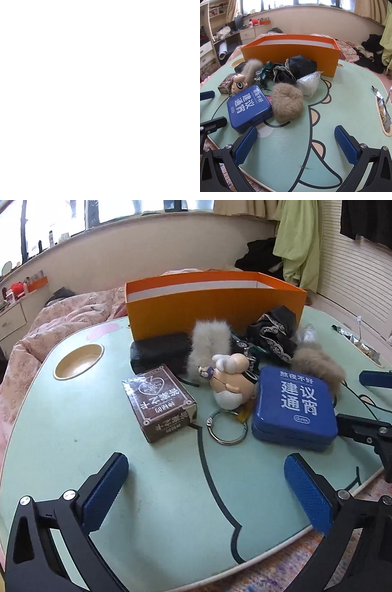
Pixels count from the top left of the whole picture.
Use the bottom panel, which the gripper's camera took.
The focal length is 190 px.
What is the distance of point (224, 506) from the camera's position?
9.2 cm

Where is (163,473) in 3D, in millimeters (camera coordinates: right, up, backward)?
(-21, -48, -109)

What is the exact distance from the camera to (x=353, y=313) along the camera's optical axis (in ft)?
2.105

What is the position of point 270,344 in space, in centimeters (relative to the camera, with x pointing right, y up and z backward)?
(7.3, 5.1, -17.0)

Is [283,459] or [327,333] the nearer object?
[283,459]

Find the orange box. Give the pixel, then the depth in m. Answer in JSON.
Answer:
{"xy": [215, 306], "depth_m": 0.183}

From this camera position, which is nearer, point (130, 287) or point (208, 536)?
point (208, 536)

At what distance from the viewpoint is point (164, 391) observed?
130 mm

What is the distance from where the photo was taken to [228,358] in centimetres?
12.4

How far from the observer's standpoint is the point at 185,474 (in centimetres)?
10.8

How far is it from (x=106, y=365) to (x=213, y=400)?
136 mm

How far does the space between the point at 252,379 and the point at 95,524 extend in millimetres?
129

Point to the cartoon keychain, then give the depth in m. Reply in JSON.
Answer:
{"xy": [232, 381], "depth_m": 0.124}

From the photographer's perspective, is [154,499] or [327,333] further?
[327,333]

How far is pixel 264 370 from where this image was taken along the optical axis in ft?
0.470

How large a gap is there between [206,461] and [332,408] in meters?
0.102

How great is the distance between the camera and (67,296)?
3.216ft

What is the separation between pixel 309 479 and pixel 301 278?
1.189 m

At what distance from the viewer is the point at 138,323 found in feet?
0.546
